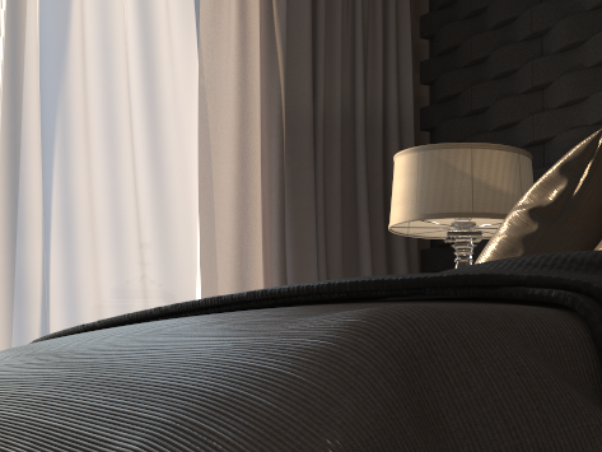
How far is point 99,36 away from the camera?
4107 mm

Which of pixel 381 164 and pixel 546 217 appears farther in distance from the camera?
pixel 381 164

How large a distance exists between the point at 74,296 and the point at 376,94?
1534 millimetres

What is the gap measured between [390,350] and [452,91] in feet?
12.8

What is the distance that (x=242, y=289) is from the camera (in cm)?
422

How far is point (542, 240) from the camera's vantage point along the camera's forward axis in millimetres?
2076

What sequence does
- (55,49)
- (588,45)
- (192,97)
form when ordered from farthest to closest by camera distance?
(192,97) > (55,49) > (588,45)

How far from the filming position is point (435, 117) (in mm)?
4590

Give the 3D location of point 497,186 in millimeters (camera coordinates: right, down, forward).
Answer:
(572, -116, 3239)

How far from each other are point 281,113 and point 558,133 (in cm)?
110

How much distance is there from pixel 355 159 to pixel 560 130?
1008mm

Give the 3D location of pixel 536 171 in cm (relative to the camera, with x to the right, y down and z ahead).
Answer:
(83, -19, 389)

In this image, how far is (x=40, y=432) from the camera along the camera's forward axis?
2.77ft

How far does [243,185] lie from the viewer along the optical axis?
429cm

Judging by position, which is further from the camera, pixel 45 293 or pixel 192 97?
pixel 192 97

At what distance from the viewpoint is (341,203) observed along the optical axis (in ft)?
14.8

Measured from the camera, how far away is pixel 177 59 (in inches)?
168

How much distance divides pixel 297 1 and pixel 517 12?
92cm

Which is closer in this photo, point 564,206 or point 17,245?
point 564,206

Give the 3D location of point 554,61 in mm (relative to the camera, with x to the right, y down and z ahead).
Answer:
(889, -580, 3873)

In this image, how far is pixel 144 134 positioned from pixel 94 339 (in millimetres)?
3131

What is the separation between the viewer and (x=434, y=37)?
4.66 metres

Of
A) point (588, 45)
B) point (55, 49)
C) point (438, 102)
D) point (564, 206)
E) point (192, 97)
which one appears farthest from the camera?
point (438, 102)
